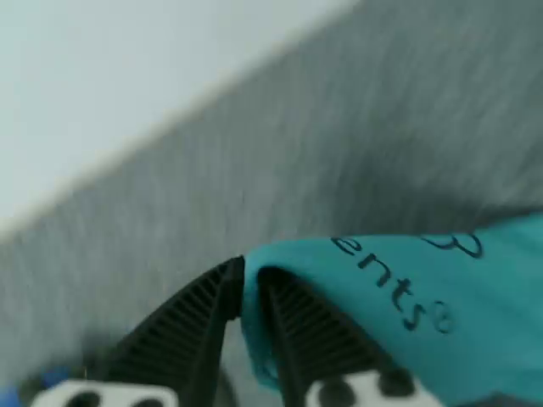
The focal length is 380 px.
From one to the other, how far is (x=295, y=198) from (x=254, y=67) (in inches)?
6.80

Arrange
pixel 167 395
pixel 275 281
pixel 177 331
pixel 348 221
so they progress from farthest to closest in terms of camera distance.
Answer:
1. pixel 348 221
2. pixel 275 281
3. pixel 177 331
4. pixel 167 395

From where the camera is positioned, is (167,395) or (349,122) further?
(349,122)

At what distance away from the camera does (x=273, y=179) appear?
36.6cm

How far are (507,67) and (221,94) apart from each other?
279 mm

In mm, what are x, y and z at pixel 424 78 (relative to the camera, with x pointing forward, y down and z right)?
(363, -119, 146)

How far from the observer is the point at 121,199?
1.342ft

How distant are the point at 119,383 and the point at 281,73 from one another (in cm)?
38.5

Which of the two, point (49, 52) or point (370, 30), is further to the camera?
point (370, 30)

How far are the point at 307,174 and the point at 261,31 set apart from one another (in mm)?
176

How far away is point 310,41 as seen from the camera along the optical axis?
1.387ft

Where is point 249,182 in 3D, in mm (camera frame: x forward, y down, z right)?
(372, -21, -20)

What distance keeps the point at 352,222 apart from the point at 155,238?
19.1 cm

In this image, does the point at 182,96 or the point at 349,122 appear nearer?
the point at 349,122

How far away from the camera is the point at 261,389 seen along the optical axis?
0.987 feet

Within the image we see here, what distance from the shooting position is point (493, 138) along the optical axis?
32.1cm

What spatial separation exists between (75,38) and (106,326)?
0.265m

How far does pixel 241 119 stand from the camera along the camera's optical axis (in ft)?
1.333

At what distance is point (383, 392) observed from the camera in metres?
0.073

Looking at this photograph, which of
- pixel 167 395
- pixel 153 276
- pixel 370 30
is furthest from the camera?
pixel 370 30

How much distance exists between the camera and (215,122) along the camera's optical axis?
414 millimetres

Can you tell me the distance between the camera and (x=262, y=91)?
1.355ft

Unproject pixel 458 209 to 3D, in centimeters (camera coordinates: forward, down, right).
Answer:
(30.8, 0.4, 15.1)
